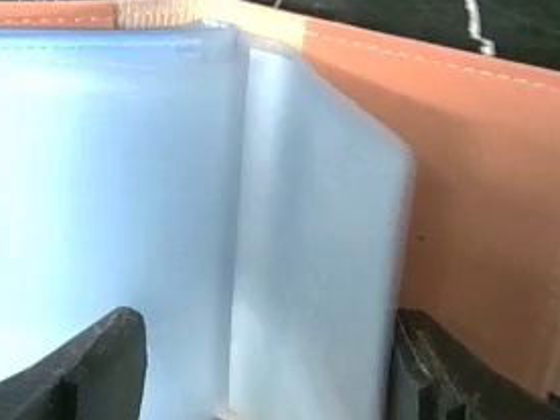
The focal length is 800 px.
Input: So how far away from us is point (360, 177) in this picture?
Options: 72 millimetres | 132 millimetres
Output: 132 millimetres
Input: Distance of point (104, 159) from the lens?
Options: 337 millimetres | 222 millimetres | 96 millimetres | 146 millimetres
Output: 146 millimetres
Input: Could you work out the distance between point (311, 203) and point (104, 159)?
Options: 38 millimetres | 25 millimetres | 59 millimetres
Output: 38 millimetres
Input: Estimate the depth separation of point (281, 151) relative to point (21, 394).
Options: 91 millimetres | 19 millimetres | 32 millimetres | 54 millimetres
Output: 54 millimetres
